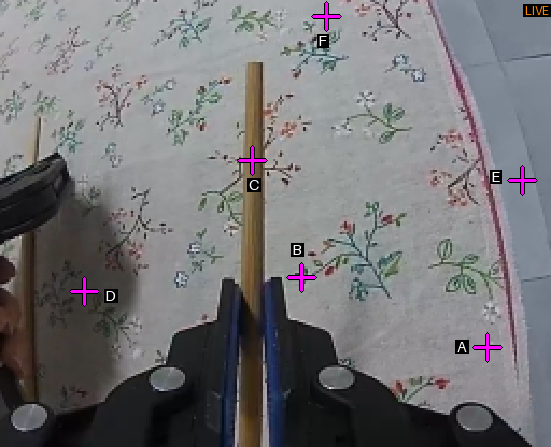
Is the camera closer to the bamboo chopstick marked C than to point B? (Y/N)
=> Y
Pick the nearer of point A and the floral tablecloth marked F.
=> point A
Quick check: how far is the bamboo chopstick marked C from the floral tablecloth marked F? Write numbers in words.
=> seventeen centimetres
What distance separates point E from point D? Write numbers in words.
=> forty-eight centimetres
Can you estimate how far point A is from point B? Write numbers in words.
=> nine centimetres
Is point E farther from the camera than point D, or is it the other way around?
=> point E
